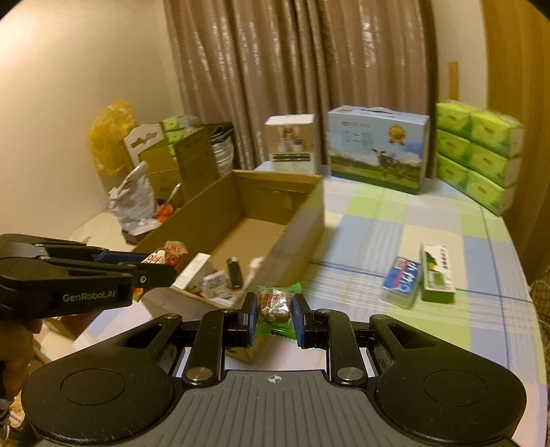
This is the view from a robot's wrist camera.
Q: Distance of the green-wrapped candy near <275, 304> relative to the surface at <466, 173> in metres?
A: 0.721 metres
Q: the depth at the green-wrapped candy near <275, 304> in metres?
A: 0.132 metres
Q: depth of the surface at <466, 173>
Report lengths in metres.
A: 0.557 metres
